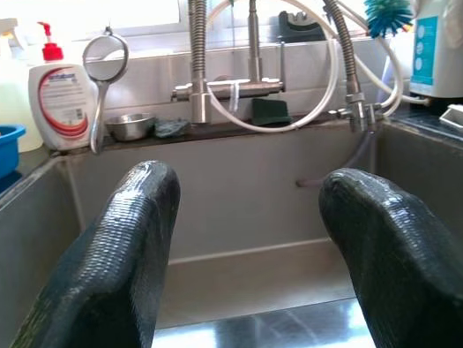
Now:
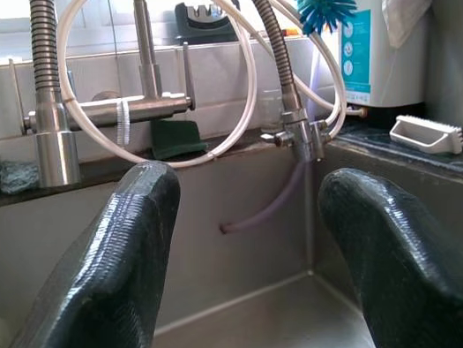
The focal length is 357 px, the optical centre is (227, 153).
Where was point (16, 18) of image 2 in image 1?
[168, 23]
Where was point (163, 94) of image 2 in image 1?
[263, 79]
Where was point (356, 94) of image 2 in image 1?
[422, 86]
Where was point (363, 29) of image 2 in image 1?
[431, 32]
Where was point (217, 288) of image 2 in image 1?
[290, 229]
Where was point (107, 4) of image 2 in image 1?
[230, 14]
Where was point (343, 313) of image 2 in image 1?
hidden
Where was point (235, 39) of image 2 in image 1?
[324, 39]
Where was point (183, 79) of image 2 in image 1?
[279, 69]
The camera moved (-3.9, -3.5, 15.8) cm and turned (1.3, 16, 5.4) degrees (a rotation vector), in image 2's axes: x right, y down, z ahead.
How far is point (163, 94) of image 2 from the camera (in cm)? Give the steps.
Same point in image 1: (263, 79)
Lens distortion: small
With the camera's turn undone = (263, 79) rotated by (-1.3, -16, -5.4) degrees = (156, 88)
Parallax in x = 156 - 163 = -7 px, too small to triangulate
Depth ≈ 41.6 cm
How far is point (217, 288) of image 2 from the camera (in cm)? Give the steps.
Same point in image 1: (290, 229)
Lens distortion: small
With the camera's turn undone = (290, 229) rotated by (-1.3, -16, -5.4) degrees = (197, 235)
Parallax in y = 235 - 288 = -53 px
Pixels from centre = 235 - 153 = 82 px
Depth = (focal length * move down - pixels from centre * move ahead) / parallax = (357 * (-3.5) - 82 * 15.8) / (-53) = (-1249.5 - 1295.6) / (-53) = -2545.1 / (-53) = 48.0 cm
